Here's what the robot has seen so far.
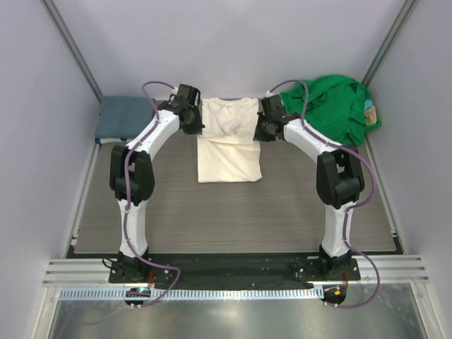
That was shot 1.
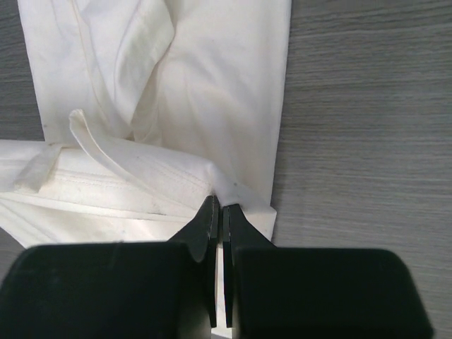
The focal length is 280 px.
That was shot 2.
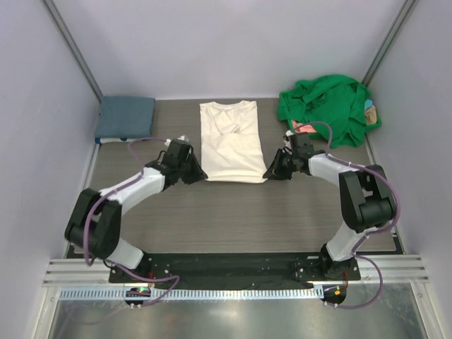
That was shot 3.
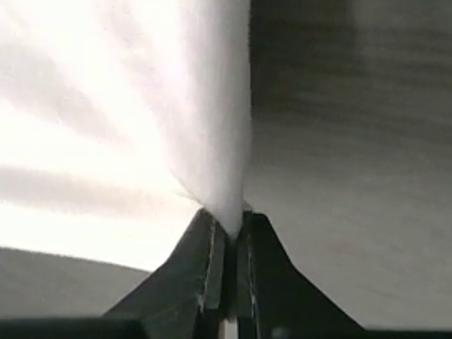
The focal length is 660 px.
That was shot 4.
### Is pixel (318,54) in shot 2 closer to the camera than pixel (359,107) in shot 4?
No.

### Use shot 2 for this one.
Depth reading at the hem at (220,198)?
About 0.137 m.

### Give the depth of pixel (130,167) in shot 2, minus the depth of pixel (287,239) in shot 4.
-0.032 m.

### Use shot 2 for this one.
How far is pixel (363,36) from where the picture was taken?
About 0.177 m.

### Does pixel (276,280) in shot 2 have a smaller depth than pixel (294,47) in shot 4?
Yes.

